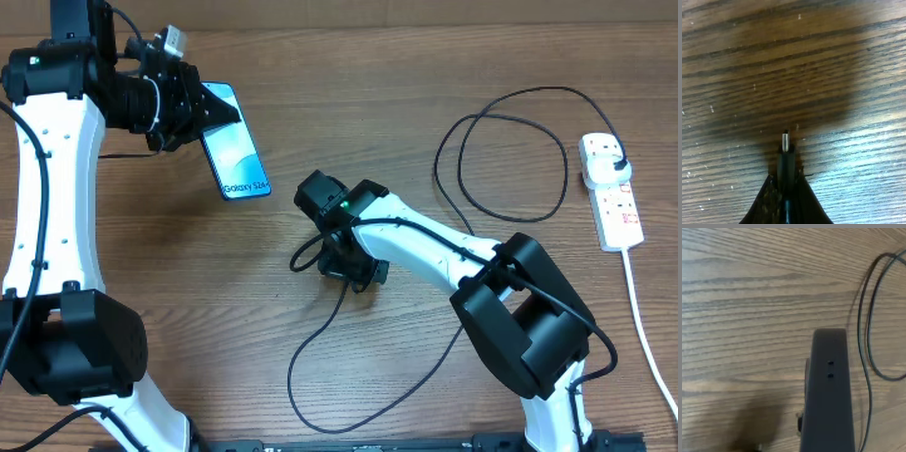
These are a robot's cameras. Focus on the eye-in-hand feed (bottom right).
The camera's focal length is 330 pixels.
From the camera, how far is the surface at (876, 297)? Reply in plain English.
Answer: About 50.7 cm.
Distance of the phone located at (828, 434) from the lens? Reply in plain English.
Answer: Maybe 8.5 cm.
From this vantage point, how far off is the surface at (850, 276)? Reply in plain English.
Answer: Somewhere near 46.2 cm.
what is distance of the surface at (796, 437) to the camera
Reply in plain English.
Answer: Roughly 43.3 cm.
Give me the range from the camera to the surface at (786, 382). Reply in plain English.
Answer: The camera is 41.1 cm from the surface at (786, 382).
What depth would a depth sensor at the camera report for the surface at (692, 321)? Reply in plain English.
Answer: About 32.8 cm.
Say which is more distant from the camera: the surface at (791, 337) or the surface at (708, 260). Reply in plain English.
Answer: The surface at (791, 337) lies farther out.
